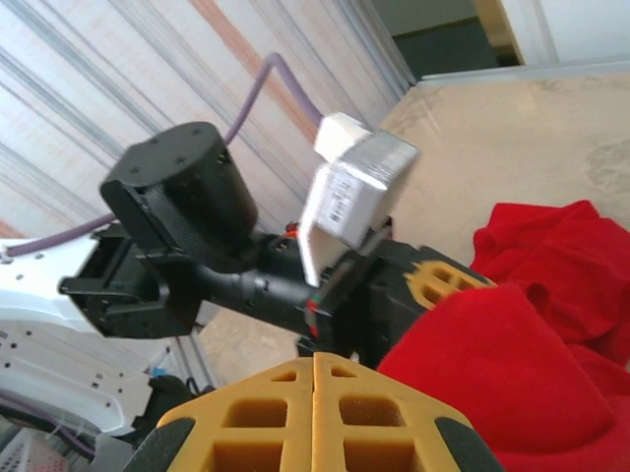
straight-line distance the surface at column 377, row 64 to the surface at column 458, row 174 = 0.41 m
the surface at column 307, row 291 camera range = 0.21 m
depth to the surface at column 330, row 190 = 0.17 m
3D distance between the surface at column 579, row 238 and the surface at column 330, row 190 = 0.32 m
the surface at column 91, row 353 camera depth = 0.75 m
distance from camera to the surface at column 579, row 238 = 0.37 m
the surface at column 458, row 174 depth estimate = 0.59 m
